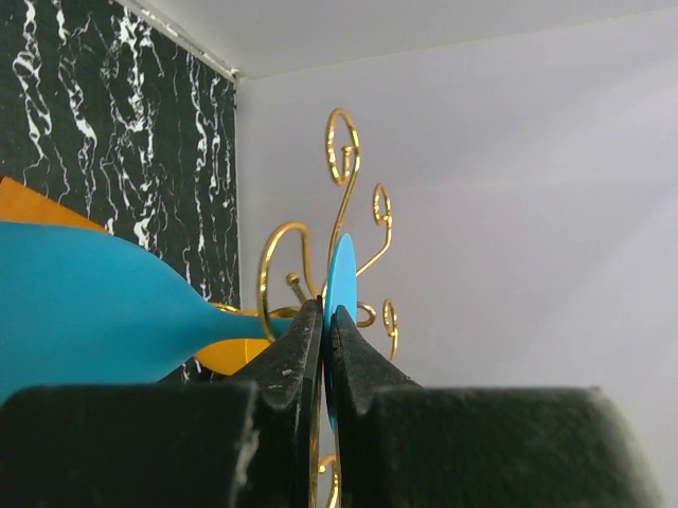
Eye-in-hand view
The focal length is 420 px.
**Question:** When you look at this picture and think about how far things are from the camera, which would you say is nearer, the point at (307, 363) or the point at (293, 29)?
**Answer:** the point at (307, 363)

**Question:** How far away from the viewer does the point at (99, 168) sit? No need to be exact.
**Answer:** 48 centimeters

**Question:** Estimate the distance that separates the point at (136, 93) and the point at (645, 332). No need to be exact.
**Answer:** 77 centimeters

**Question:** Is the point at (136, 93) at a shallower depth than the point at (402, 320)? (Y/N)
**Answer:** Y

